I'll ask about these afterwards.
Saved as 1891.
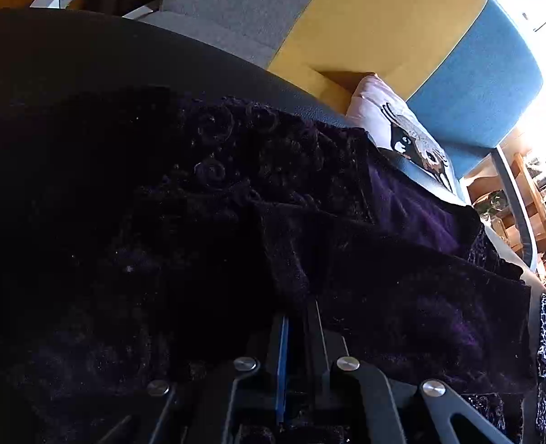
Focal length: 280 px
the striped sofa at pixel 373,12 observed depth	528 mm.
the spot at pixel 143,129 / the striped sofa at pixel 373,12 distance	688 mm.
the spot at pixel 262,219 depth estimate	136 mm.
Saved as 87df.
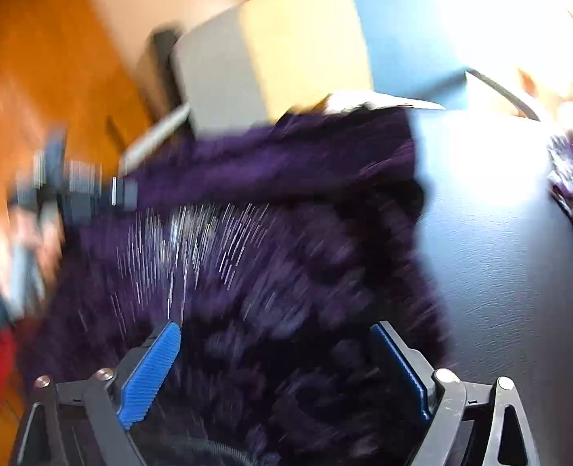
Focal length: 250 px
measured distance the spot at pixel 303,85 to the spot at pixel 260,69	176 mm.
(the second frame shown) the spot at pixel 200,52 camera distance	792 mm.
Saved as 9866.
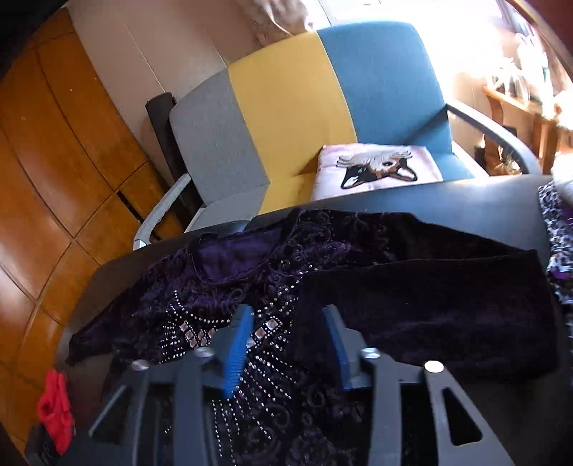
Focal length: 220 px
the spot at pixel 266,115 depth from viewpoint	728 mm.
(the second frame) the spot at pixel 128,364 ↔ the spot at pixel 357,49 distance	938 mm.
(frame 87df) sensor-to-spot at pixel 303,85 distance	796 mm.
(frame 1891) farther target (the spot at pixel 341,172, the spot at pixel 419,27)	The spot at pixel 419,27.
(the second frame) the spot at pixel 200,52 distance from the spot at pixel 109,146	699 mm.
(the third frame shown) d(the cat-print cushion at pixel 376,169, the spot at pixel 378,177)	42 mm.
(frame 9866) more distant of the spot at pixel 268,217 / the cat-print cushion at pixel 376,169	The cat-print cushion at pixel 376,169.
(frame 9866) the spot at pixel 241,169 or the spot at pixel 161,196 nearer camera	The spot at pixel 241,169.
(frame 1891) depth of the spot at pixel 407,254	159 mm.
